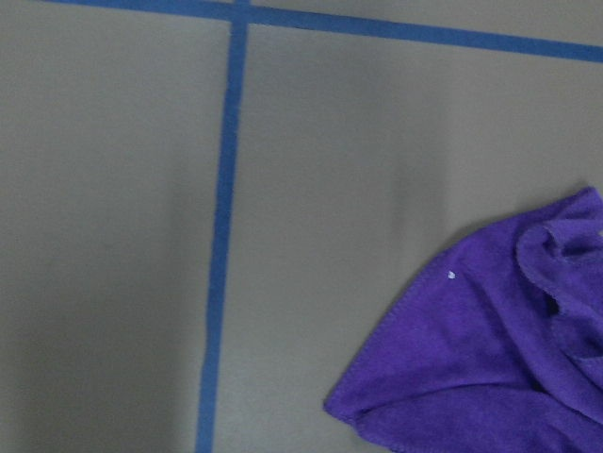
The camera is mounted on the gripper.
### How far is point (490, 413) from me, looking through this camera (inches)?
Maybe 10.1 in.

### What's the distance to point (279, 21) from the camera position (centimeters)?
Somewhere near 25.4 cm.

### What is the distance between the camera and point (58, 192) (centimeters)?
That's 24.5 cm.

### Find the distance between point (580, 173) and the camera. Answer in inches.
10.9 in from the camera.

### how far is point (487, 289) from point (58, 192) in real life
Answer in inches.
Roughly 10.1 in in a straight line.

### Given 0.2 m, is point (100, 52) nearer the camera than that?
No

